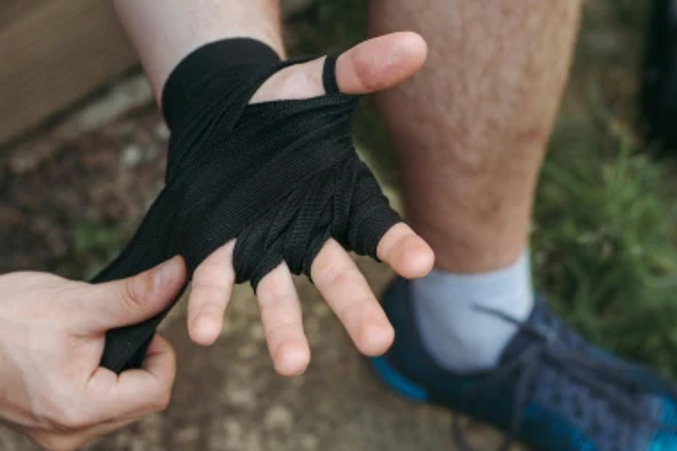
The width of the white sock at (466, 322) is eight centimetres.
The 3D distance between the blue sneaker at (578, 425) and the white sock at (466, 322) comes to ten centimetres.
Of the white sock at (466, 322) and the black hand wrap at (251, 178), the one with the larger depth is the white sock.
